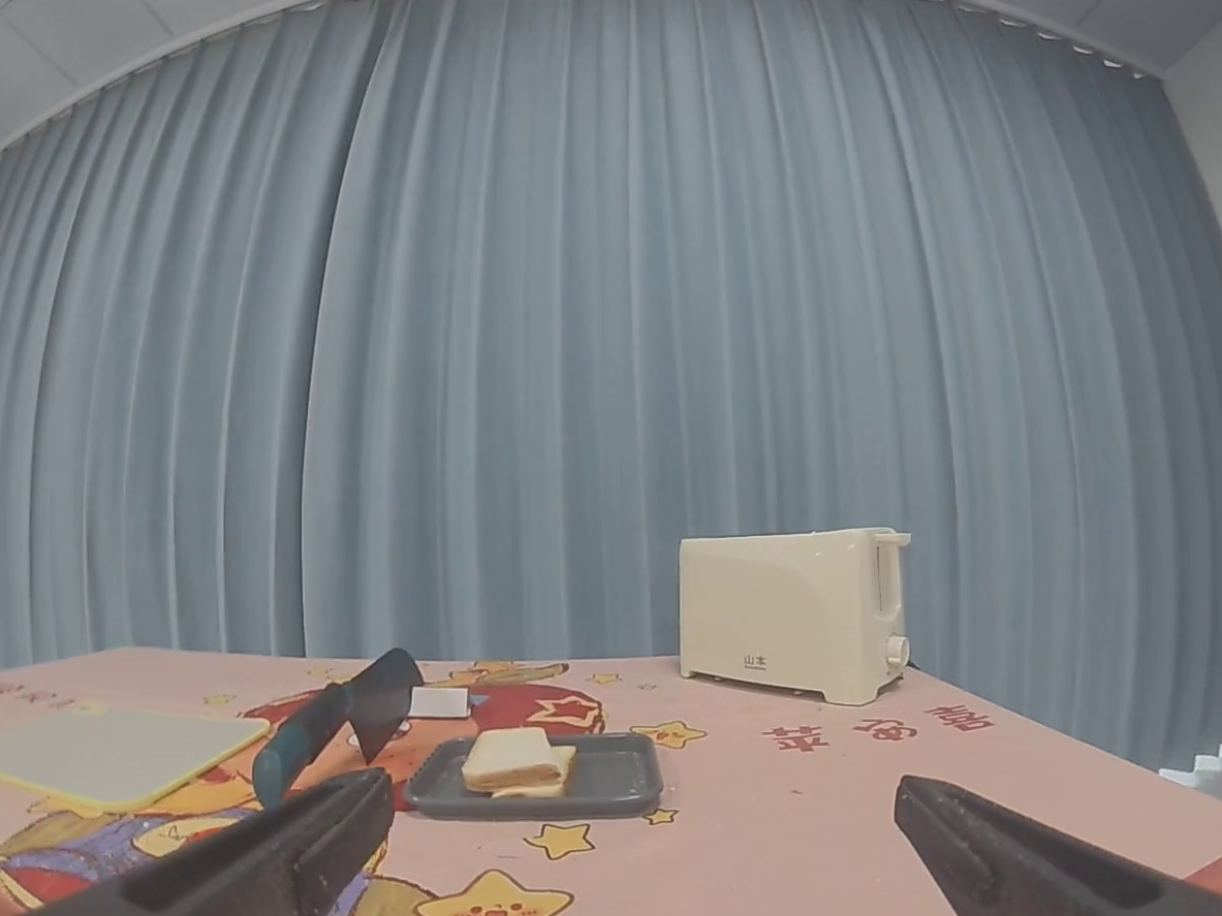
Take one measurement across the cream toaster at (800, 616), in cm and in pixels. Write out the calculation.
Real size ~ 23.4 cm
Endpoints: (680, 616), (903, 616)
Size in the image = 903 - 680 = 223 px
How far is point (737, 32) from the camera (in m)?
1.240
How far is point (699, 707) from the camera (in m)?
0.478
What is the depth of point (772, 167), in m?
1.210
